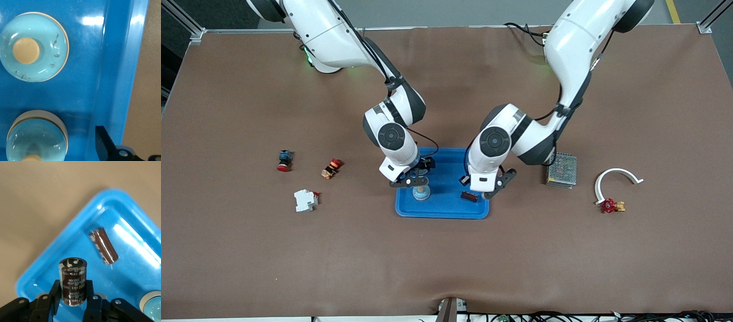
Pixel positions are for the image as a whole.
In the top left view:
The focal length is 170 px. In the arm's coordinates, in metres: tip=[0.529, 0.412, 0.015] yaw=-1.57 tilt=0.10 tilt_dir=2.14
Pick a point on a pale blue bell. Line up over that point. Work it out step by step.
Pale blue bell: at (37, 139)
Going straight down, the gripper lands at: (45, 129)
Error right in the image ≈ -0.005 m
Error up in the image ≈ -0.002 m
Image right, in the arm's axes = (cos(yaw), sin(yaw)) = (cos(-1.57), sin(-1.57)) = (0.001, -1.000)
Image up, in the arm's axes = (-sin(yaw), cos(yaw)) = (1.000, 0.001)
Move = error right × image right + error up × image up = -0.005 × (0.001, -1.000) + (-0.002) × (1.000, 0.001) = (-0.002, 0.005) m
Goal = tip + move = (0.529, 0.412) + (-0.002, 0.005) = (0.527, 0.417) m
Distance to move = √((-0.002)² + 0.005²) = 0.005 m
Already lined up (within 0.02 m)? 0.005 < 0.02, so yes
